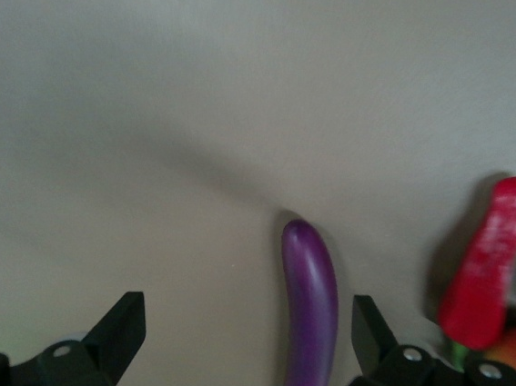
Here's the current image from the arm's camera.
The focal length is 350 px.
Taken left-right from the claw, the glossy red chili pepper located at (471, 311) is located 6.4 in to the right.
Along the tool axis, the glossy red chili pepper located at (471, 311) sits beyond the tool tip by 3.8 in.
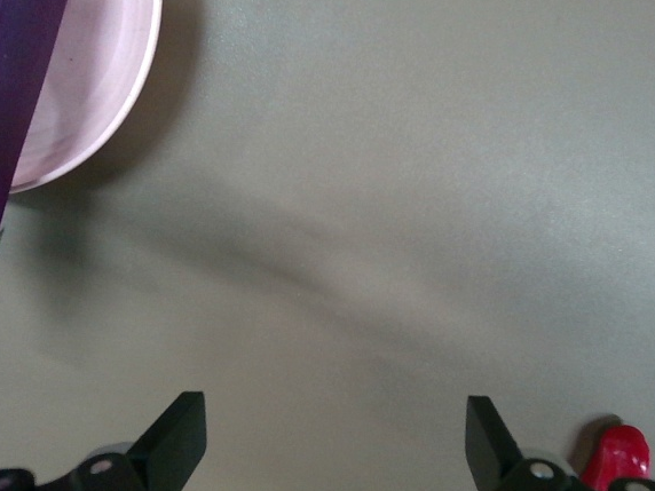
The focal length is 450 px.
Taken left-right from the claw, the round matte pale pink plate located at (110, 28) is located 4.2 in to the left.
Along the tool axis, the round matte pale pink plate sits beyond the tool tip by 2.1 in.
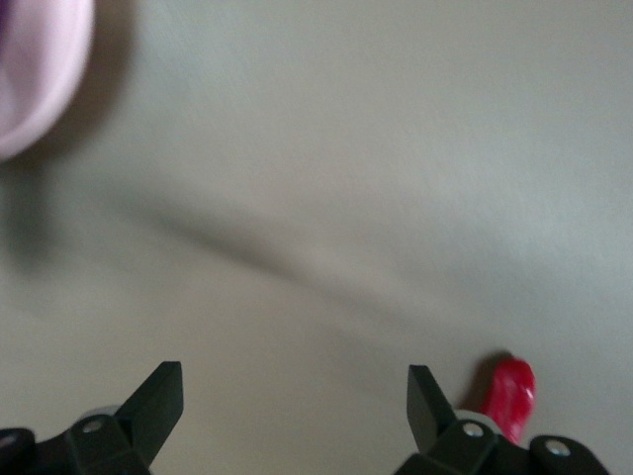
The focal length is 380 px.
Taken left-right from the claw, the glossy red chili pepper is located 5.6 in to the right.
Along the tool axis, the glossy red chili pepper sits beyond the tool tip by 3.8 in.
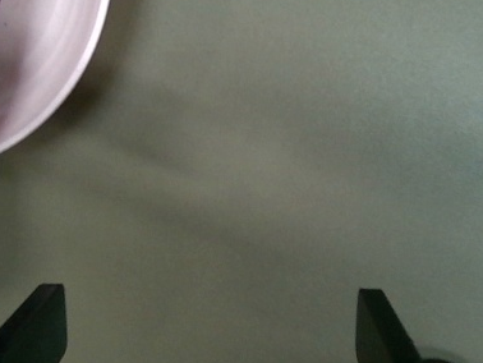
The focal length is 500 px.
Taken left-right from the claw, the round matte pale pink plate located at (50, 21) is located 3.0 in to the left.
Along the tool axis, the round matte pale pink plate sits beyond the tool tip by 2.5 in.
